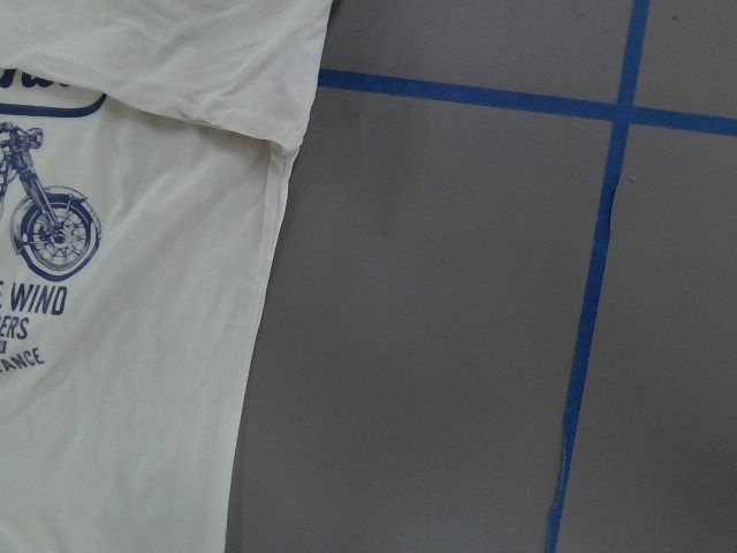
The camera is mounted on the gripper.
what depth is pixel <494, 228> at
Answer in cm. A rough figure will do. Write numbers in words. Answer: thirty-two centimetres
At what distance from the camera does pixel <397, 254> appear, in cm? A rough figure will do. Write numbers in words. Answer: thirty-two centimetres
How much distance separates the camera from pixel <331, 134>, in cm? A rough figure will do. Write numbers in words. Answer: thirty-one centimetres
